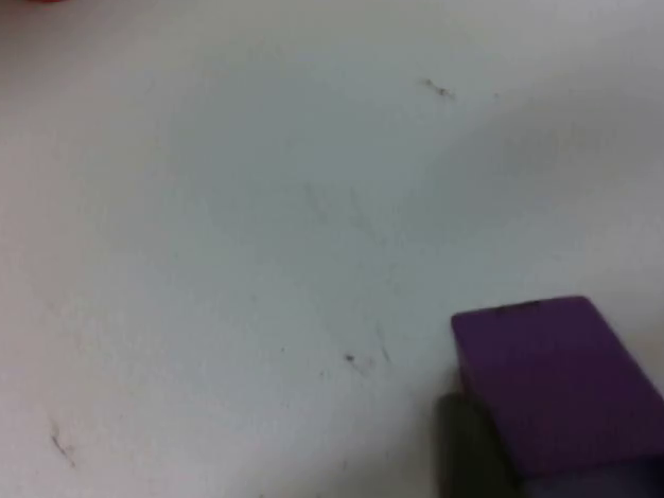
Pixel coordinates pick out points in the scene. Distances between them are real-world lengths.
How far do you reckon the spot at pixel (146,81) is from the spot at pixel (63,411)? about 7.9 centimetres
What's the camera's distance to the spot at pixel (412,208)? about 15.1 centimetres
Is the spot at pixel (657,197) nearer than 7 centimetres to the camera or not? no
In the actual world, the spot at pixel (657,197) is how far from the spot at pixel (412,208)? about 5.7 centimetres
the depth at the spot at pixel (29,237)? about 14.8 centimetres
